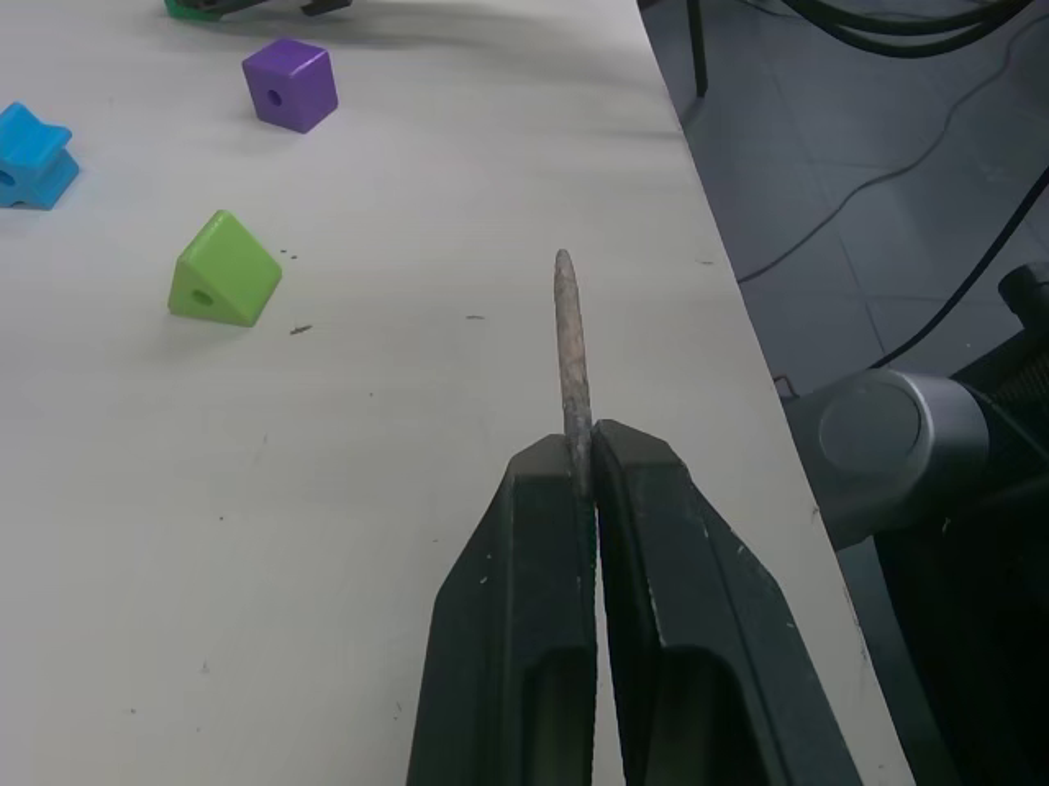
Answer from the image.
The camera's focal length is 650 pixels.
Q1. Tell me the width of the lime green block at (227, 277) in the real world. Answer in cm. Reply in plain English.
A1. The real width of the lime green block at (227, 277) is roughly 3.1 cm.

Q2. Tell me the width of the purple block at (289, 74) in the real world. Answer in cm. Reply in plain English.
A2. The real width of the purple block at (289, 74) is roughly 3.8 cm.

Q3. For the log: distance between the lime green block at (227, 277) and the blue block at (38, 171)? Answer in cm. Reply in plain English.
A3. A string stretched from the lime green block at (227, 277) to the blue block at (38, 171) would measure 10.7 cm.

